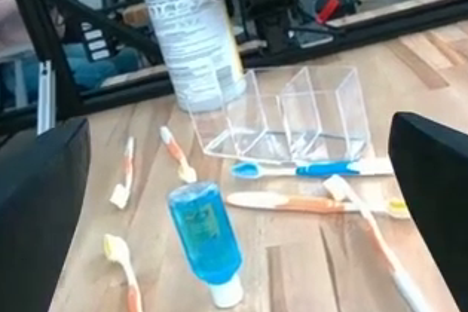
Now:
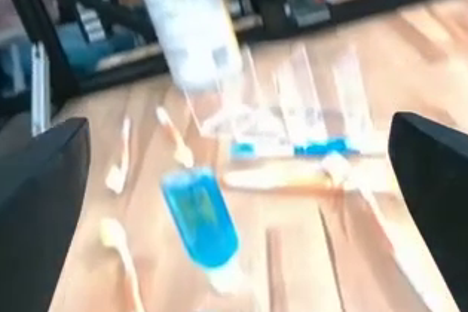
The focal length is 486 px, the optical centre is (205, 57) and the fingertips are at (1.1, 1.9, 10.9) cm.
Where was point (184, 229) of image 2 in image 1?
[188, 243]
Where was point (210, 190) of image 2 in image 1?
[214, 204]
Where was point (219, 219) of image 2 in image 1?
[222, 233]
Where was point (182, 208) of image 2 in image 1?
[186, 222]
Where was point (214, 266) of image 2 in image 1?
[217, 281]
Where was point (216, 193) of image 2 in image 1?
[220, 207]
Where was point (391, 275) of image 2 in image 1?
[390, 294]
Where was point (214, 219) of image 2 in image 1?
[218, 233]
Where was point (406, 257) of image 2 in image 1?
[405, 277]
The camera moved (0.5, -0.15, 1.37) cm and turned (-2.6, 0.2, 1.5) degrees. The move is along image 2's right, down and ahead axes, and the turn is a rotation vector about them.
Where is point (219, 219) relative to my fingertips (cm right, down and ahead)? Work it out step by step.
In image 1: (222, 233)
Lens distortion: small, but the shift is too small to rely on once the turn is undone
Estimated depth ≈ 31.1 cm
Right of the camera = (x - centre x) * depth / focal length = (219 - 205) * 31.1 / 486 = 0.9 cm
Down from the camera = (y - centre y) * depth / focal length = (219 - 57) * 31.1 / 486 = 10.4 cm
Offset = (right, down, depth) - fingertips = (0.9, 10.4, 31.1) - (1.1, 1.9, 10.9) = (-0.2, 8.5, 20.2) cm
Between the fingers? no
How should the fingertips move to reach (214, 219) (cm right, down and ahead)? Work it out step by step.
In image 1: (218, 233)
Lens distortion: small, but the shift is too small to rely on once the turn is undone
Estimated depth ≈ 30.9 cm
Right of the camera = (x - centre x) * depth / focal length = (214 - 205) * 30.9 / 486 = 0.6 cm
Down from the camera = (y - centre y) * depth / focal length = (219 - 57) * 30.9 / 486 = 10.3 cm
Offset = (right, down, depth) - fingertips = (0.6, 10.3, 30.9) - (1.1, 1.9, 10.9) = (-0.5, 8.4, 20.0) cm
Between the fingers? no
